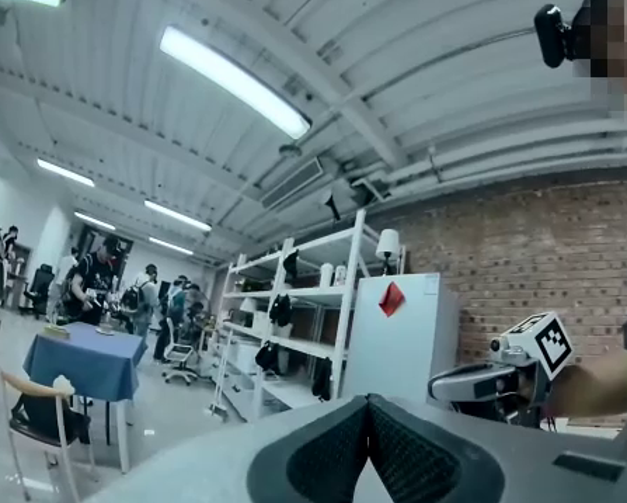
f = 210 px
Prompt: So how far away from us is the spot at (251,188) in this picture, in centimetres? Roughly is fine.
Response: 314

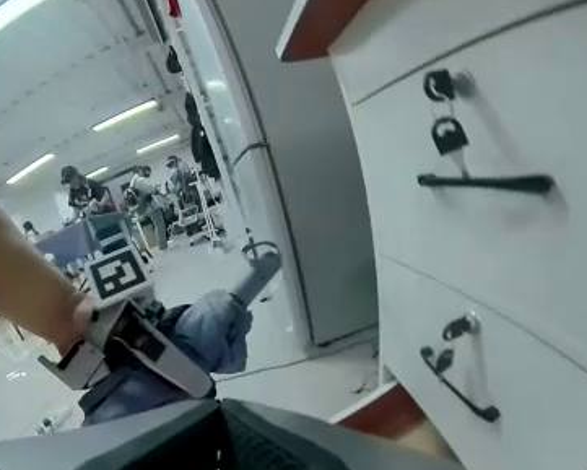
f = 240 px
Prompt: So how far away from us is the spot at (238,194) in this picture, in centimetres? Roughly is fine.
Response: 117

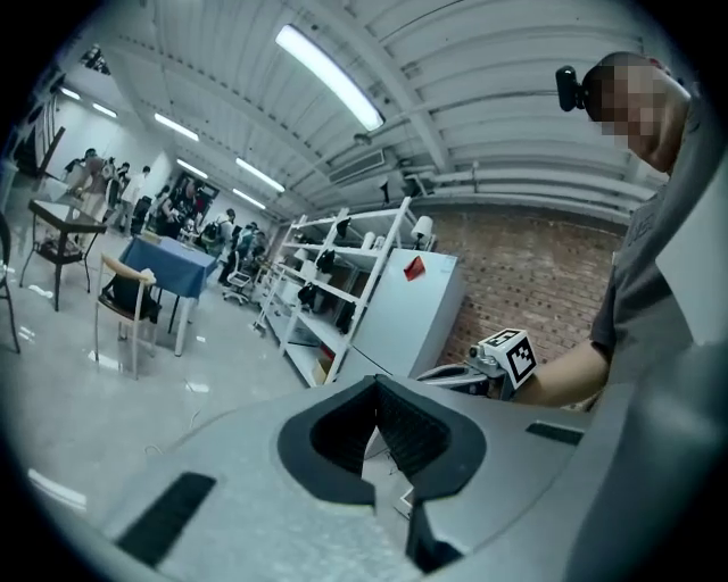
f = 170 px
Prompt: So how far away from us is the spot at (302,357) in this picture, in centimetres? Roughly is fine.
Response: 181

